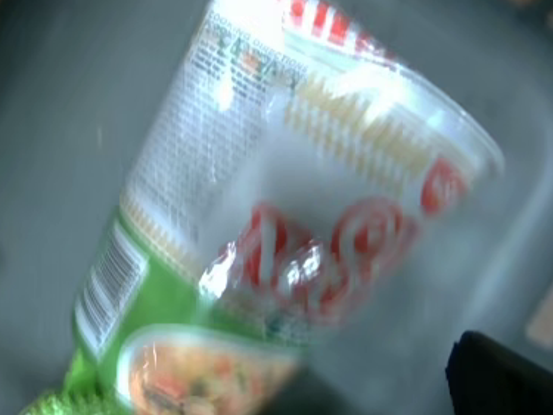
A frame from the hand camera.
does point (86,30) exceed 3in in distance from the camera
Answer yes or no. yes
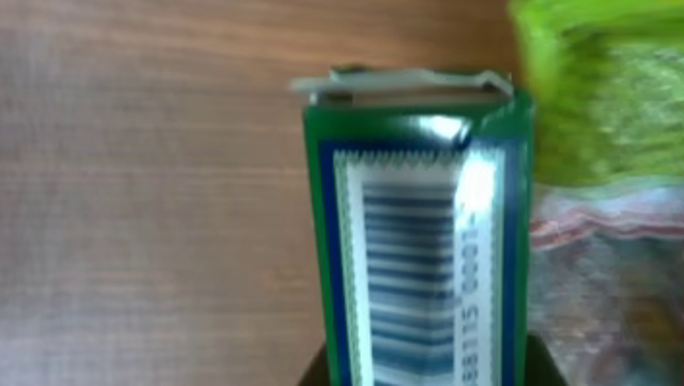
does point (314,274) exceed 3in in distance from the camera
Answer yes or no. yes
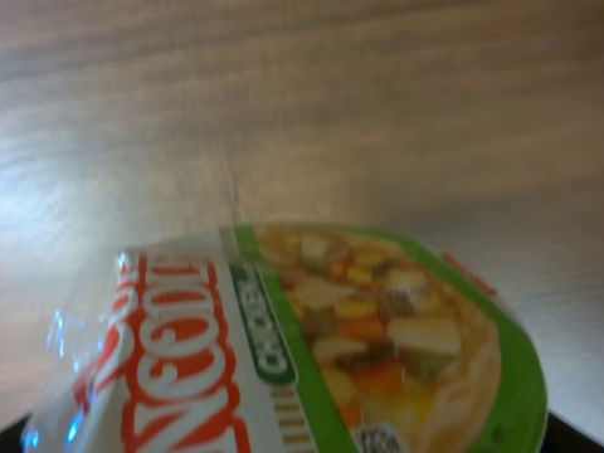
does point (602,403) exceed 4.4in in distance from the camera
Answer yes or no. yes
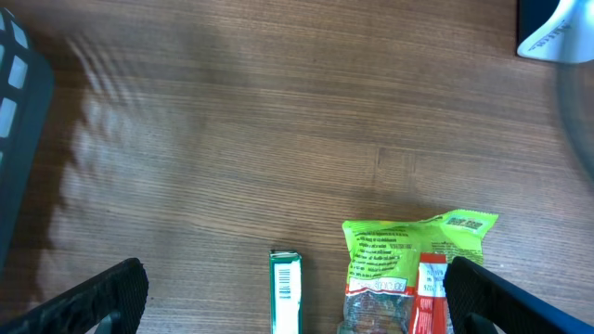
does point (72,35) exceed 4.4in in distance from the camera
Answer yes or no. yes
